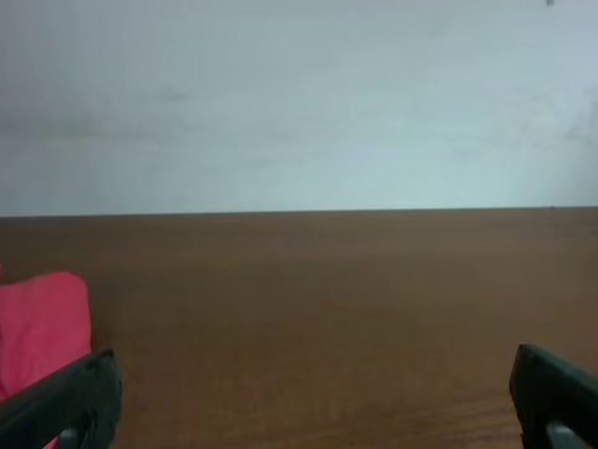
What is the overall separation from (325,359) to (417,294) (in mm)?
155

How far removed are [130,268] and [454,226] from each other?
47.2 centimetres

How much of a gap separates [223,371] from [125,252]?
0.24 meters

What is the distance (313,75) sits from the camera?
0.56 metres

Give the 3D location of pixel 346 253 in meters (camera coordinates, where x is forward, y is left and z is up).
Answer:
(0.539, -0.065, -0.039)

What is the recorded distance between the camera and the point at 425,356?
0.38 metres

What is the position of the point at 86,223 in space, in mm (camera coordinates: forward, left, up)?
(575, 295, 1)

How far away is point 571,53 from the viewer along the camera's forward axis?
1.978 feet

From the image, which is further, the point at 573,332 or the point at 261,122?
the point at 261,122

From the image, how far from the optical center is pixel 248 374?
1.147 ft

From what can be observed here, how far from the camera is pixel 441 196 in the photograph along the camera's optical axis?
2.233ft

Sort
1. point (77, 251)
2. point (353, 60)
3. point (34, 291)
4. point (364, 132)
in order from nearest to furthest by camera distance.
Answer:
1. point (34, 291)
2. point (77, 251)
3. point (353, 60)
4. point (364, 132)

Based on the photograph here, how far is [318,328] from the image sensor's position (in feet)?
1.33

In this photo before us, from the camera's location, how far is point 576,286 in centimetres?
49.7

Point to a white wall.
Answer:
(318, 100)

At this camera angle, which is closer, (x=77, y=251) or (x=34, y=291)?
(x=34, y=291)

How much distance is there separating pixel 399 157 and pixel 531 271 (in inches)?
9.94

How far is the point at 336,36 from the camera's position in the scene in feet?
1.77
